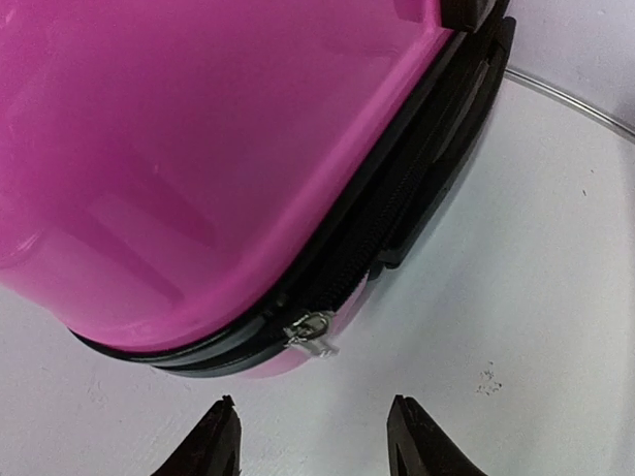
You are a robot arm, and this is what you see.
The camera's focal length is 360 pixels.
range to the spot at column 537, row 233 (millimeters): 221
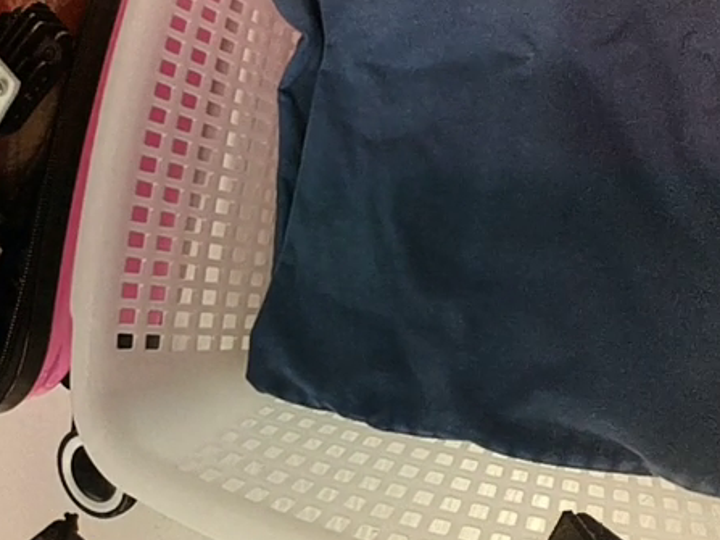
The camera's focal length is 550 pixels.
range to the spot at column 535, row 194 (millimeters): 217
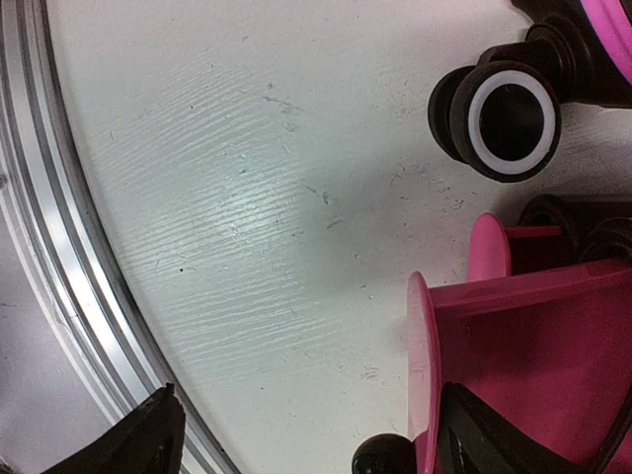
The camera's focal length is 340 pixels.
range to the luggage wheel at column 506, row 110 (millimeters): 120
